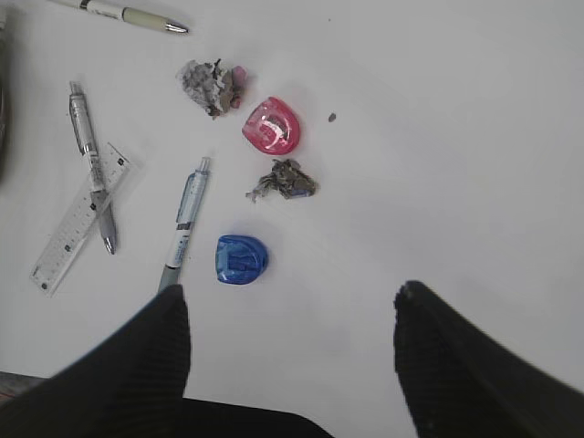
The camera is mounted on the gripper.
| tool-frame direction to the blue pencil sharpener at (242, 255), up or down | down |
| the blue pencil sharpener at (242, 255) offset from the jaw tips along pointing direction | 0.200m |
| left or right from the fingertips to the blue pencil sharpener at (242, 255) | left |
